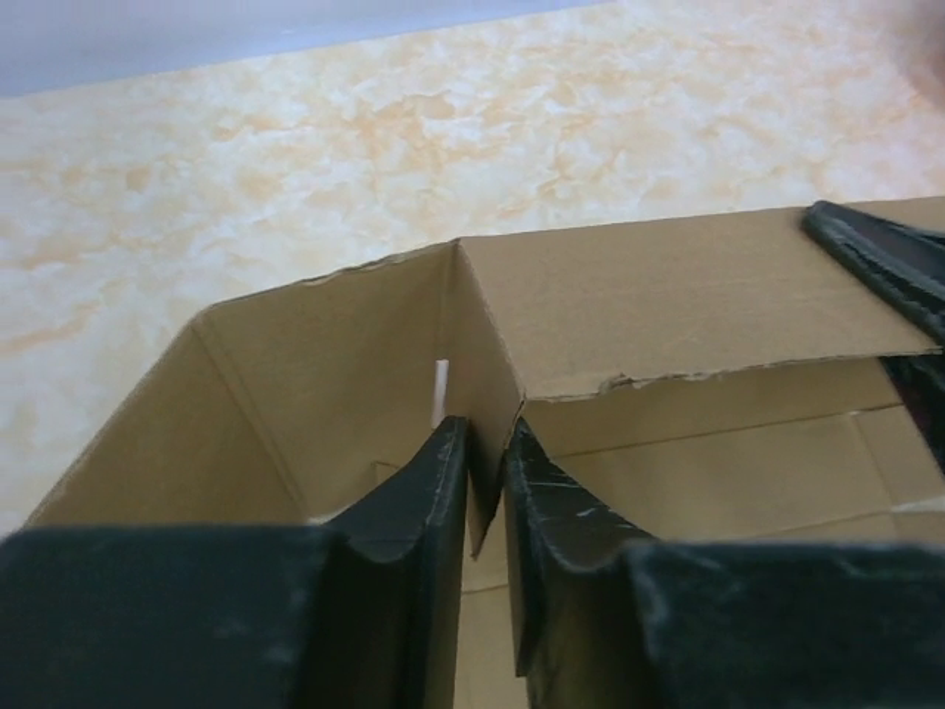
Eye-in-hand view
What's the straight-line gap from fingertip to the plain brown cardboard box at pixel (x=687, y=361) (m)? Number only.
0.055

